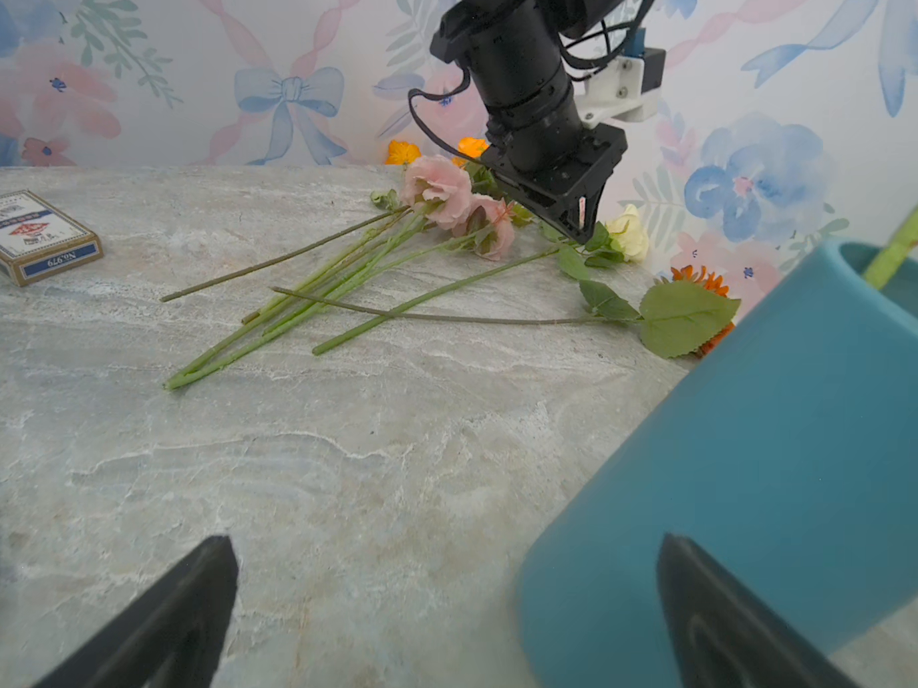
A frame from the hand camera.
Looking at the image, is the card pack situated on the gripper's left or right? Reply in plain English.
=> For the card pack, it's left.
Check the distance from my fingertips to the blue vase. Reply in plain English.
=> Around 102 mm, I'd say.
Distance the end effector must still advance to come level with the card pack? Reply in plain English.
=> I'd say 265 mm.
